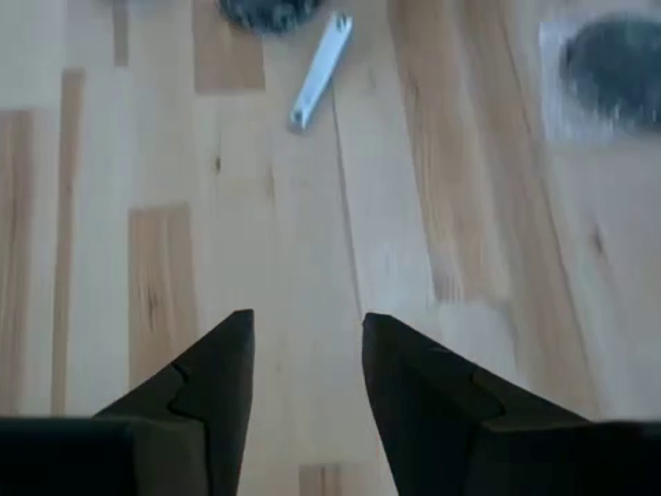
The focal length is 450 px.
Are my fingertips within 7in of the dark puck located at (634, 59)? No
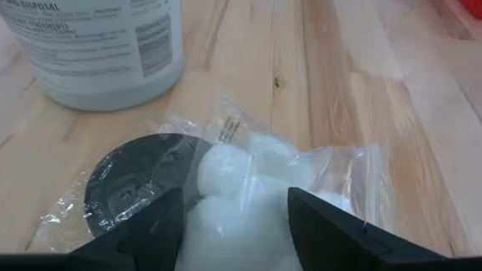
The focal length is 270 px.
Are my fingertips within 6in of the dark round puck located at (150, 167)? Yes
